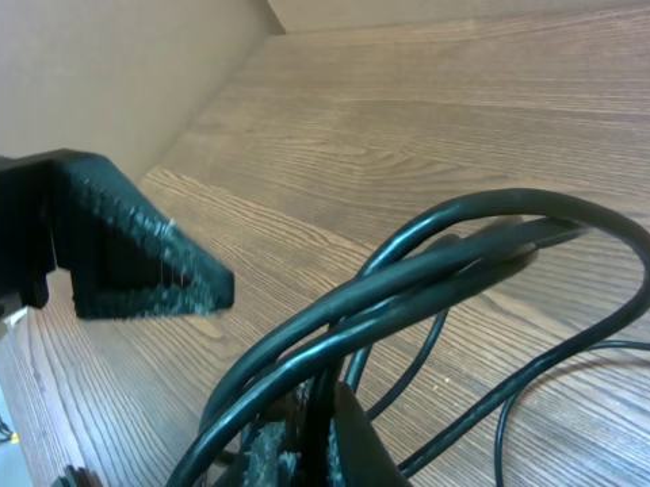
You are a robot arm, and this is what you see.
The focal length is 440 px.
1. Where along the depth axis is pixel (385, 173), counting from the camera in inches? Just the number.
20.2
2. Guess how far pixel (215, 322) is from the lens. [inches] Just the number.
20.1
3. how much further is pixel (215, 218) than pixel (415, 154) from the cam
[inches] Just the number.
5.0
